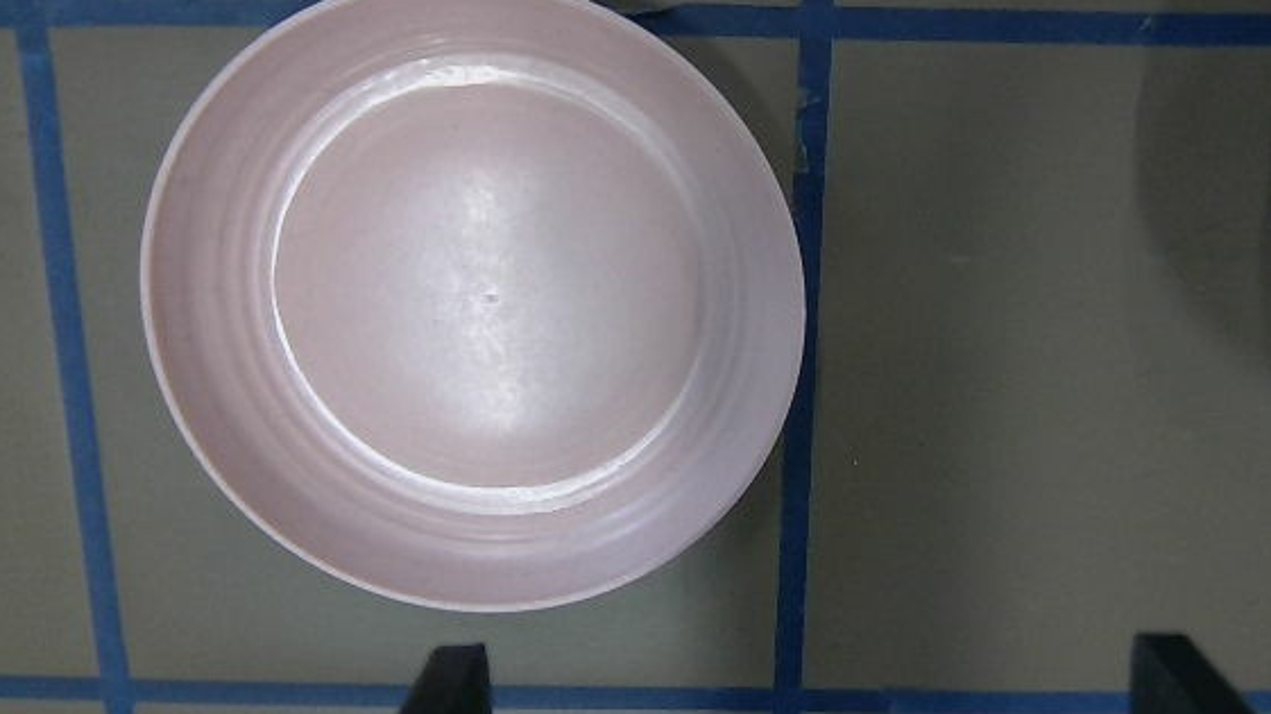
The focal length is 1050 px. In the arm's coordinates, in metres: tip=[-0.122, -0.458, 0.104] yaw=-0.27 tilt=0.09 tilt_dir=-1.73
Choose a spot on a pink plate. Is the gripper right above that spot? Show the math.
Pink plate: at (472, 266)
Spot straight below the gripper: (757, 345)
Error right in the image ≈ -0.092 m
Error up in the image ≈ 0.029 m
Image right, in the arm's axes = (cos(yaw), sin(yaw)) = (cos(-0.27), sin(-0.27)) = (0.964, -0.267)
Image up, in the arm's axes = (-sin(yaw), cos(yaw)) = (0.267, 0.964)
Move = error right · image right + error up · image up = -0.092 · (0.964, -0.267) + 0.029 · (0.267, 0.964) = (-0.081, 0.053) m
Target = tip + move = (-0.122, -0.458) + (-0.081, 0.053) = (-0.203, -0.405) m
Length of the move = √((-0.081)² + 0.053²) = 0.097 m
Lined up (within 0.02 m)? 0.097 ≥ 0.02, so no
